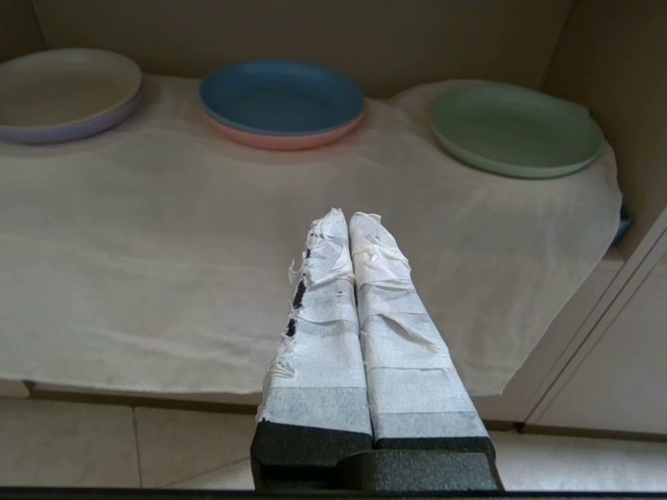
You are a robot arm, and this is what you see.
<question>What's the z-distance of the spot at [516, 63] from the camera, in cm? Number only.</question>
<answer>72.5</answer>
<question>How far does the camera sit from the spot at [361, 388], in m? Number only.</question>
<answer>0.081</answer>
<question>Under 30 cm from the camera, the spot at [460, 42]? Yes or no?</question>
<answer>no</answer>
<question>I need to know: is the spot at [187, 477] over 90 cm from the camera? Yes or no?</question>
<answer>no</answer>
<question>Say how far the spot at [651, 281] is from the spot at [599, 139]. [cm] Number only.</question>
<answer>17.0</answer>
